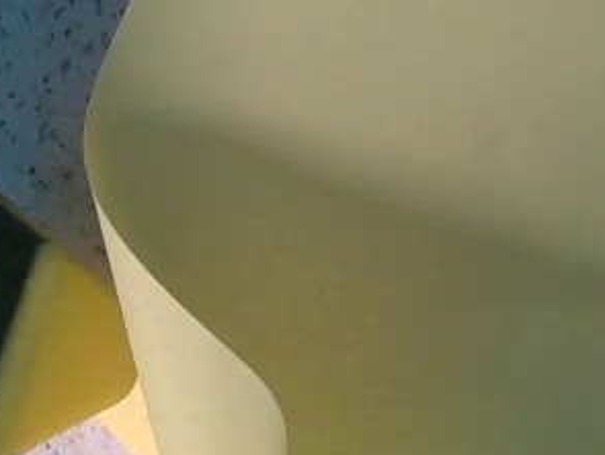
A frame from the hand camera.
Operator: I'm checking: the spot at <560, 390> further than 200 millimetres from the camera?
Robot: no
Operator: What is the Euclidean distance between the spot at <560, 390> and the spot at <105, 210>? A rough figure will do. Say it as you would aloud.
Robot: ninety-three millimetres
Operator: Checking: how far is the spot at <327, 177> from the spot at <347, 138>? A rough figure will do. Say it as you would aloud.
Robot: eight millimetres
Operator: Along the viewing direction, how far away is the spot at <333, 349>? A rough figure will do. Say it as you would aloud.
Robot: one hundred forty-two millimetres
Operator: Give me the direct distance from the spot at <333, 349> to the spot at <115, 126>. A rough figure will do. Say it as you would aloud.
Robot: sixty-five millimetres
